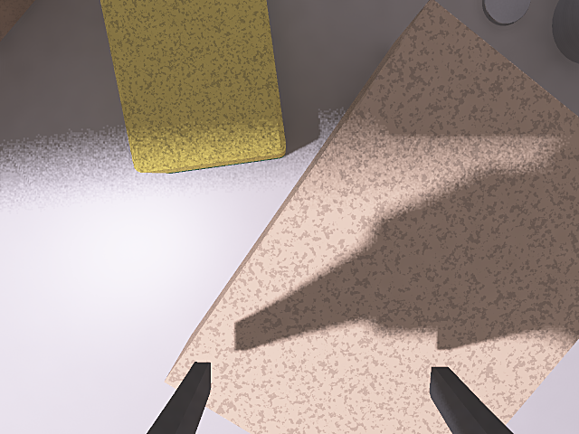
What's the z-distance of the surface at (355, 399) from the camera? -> 11.7 cm
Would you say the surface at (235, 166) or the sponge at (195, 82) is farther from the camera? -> the surface at (235, 166)
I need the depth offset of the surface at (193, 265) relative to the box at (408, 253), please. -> 3.5 cm
